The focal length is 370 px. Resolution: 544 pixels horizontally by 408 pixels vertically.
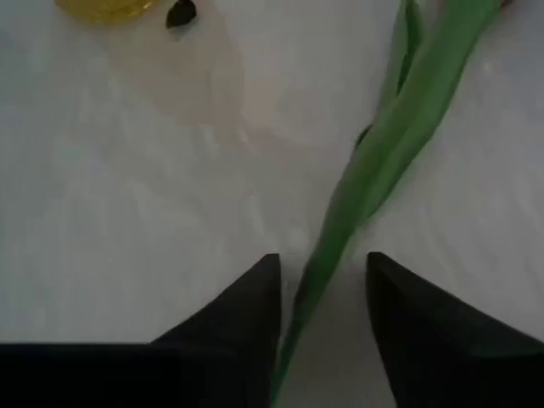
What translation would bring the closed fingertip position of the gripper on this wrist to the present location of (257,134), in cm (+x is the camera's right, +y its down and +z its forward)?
(-2.1, -4.1, 0.8)

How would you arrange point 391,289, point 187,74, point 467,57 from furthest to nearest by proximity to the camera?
point 187,74 > point 467,57 > point 391,289

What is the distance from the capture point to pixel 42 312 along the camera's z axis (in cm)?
11.8

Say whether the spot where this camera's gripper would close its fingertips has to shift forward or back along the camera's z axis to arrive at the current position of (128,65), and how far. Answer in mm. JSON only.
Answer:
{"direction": "forward", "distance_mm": 26}

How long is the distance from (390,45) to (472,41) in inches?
0.92

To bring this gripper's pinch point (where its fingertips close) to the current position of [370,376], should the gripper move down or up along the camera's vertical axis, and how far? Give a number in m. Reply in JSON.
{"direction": "down", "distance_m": 0.025}

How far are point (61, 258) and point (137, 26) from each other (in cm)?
8.6

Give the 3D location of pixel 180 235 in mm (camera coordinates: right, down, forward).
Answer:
(-27, 9, 113)

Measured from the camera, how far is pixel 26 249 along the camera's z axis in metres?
0.125

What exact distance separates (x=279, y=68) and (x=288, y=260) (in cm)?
6.3

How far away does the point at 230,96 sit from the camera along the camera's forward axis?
0.122 metres

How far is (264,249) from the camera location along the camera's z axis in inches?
4.15

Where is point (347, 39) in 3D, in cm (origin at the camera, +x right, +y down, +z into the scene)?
(2.4, -5.3, 11.8)

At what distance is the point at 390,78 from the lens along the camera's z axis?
0.109 metres

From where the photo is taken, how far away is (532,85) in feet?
0.322

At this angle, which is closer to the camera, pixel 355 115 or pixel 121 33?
pixel 355 115

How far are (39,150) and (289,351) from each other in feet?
0.363

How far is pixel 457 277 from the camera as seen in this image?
0.300 ft

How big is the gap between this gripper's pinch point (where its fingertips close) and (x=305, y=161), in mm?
33

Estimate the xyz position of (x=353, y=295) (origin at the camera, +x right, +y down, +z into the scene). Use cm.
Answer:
(2.2, 2.4, 9.8)

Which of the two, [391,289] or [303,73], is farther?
[303,73]

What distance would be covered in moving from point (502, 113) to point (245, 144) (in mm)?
75

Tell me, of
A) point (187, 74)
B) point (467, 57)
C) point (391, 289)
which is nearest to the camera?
point (391, 289)

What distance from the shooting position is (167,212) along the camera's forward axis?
11.6 cm

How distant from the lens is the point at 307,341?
9.7 cm

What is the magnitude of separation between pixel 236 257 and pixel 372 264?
0.125ft
